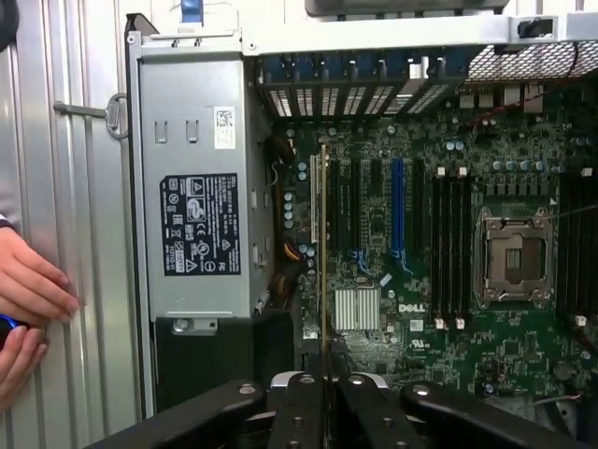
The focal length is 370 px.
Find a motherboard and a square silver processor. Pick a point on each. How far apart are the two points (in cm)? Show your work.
Motherboard: at (460, 234), depth: about 36.7 cm
Square silver processor: at (514, 245), depth: about 36.2 cm
Offset across the image: about 5.4 cm
Depth offset = 36.7 - 36.2 = 0.5 cm
Total distance = sqrt(offset across the image^2 + depth offset^2) = sqrt(5.4^2 + 0.5^2) = 5.4 cm
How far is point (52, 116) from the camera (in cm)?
40.0
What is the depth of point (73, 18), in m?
0.393
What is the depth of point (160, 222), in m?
0.235
